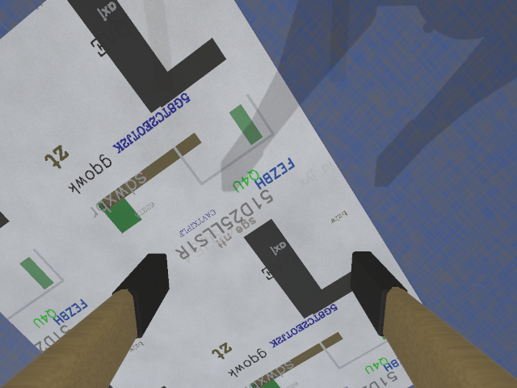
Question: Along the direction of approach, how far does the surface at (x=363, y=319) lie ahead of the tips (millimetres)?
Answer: 48 millimetres

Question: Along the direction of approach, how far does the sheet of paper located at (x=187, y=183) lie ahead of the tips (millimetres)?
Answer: 46 millimetres

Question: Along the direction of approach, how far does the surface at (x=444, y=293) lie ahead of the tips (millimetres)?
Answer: 50 millimetres

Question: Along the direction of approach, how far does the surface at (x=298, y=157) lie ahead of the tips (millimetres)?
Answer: 47 millimetres

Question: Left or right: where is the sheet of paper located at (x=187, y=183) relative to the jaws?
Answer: left

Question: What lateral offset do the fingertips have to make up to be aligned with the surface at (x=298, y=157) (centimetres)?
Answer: 2.1 centimetres to the right

